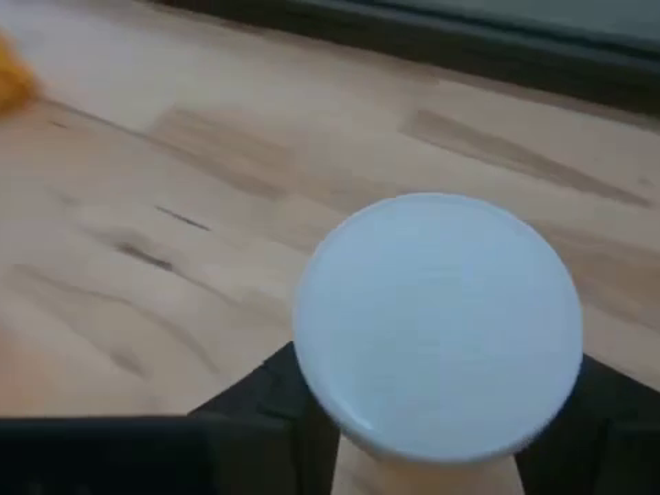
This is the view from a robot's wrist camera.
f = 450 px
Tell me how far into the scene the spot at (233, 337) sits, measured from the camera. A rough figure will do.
16 centimetres

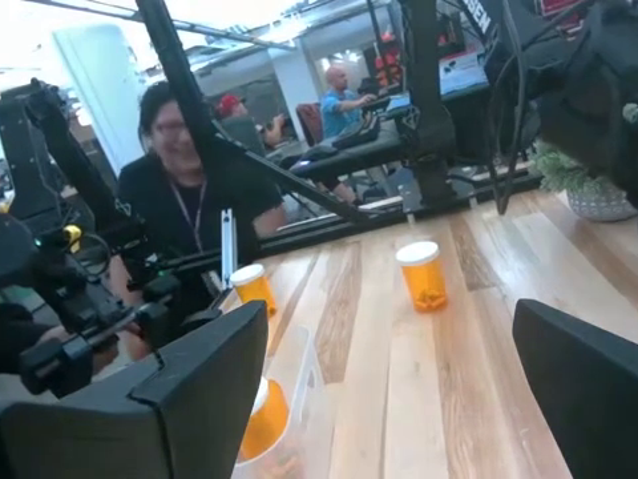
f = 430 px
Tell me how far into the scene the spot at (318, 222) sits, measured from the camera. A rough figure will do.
84 centimetres

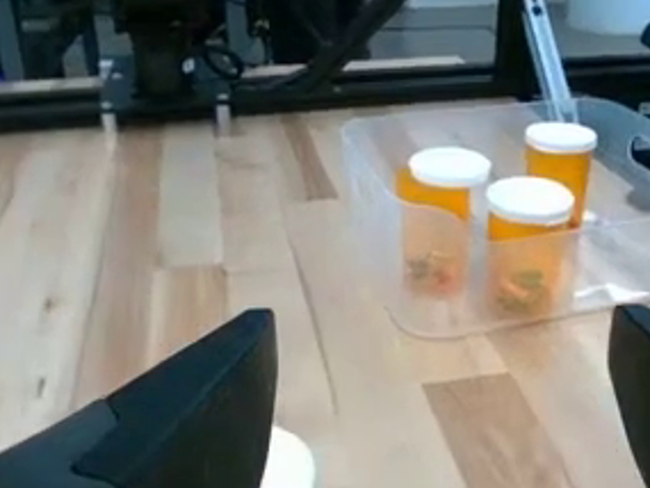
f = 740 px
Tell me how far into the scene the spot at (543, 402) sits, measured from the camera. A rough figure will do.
35 centimetres

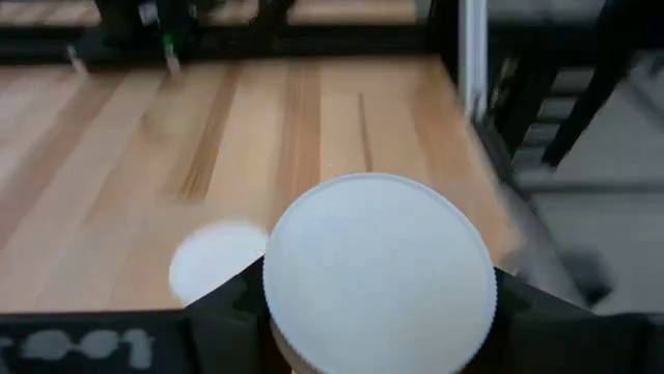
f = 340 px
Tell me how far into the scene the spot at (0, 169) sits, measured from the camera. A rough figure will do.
29 centimetres

